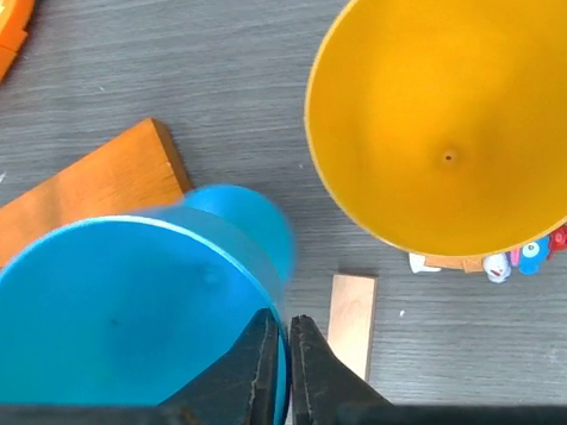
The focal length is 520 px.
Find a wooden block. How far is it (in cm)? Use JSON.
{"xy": [351, 301], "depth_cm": 30.1}
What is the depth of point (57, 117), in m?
0.366
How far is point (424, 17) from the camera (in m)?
0.160
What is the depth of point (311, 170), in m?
0.318
